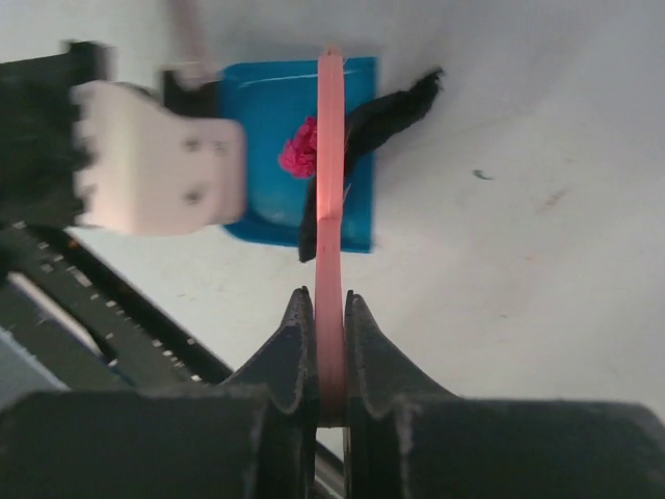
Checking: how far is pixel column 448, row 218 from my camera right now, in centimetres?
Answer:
Depth: 29.7 centimetres.
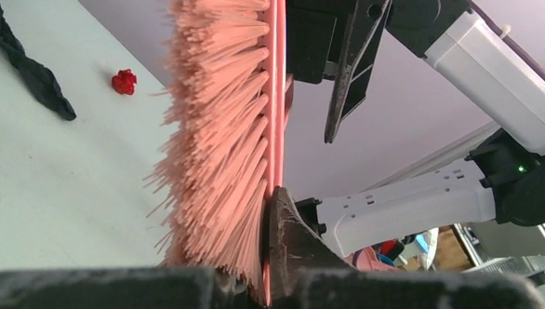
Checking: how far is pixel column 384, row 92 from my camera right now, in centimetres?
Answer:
Depth: 74.8 centimetres.
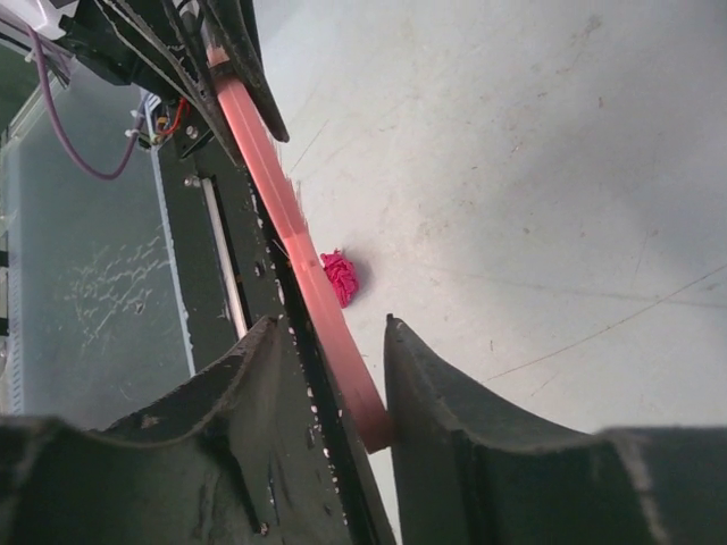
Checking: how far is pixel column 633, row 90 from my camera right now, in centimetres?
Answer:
Depth: 30.0 centimetres.
